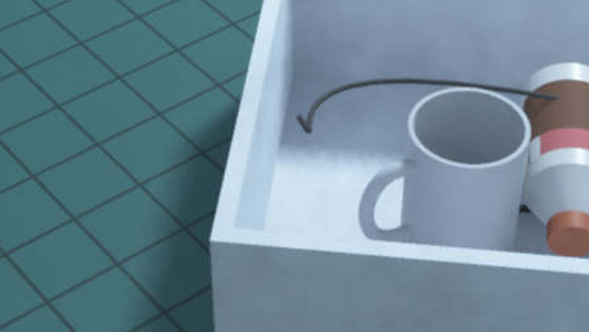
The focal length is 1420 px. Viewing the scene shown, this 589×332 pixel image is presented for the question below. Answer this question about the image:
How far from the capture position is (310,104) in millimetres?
1033

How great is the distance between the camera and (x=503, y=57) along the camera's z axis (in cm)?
102.5

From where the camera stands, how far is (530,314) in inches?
30.69

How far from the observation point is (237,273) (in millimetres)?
785

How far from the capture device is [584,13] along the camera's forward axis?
99.1cm

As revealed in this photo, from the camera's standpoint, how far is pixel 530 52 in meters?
1.02
